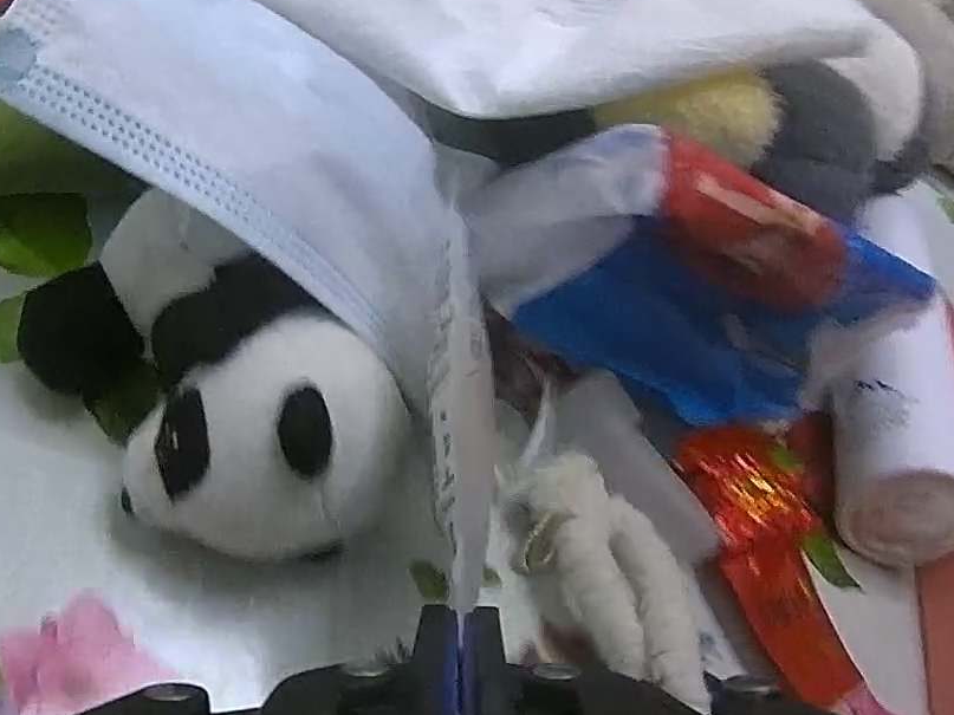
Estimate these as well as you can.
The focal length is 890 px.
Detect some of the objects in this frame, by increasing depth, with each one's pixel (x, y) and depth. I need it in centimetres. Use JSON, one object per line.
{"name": "panda plush toy", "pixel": [276, 431], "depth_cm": 17.1}
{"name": "red candy wrapper", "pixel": [740, 234], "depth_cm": 21.3}
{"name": "blue plastic wrapper", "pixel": [643, 255], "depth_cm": 22.5}
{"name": "gray yellow plush toy", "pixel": [832, 136], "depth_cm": 26.7}

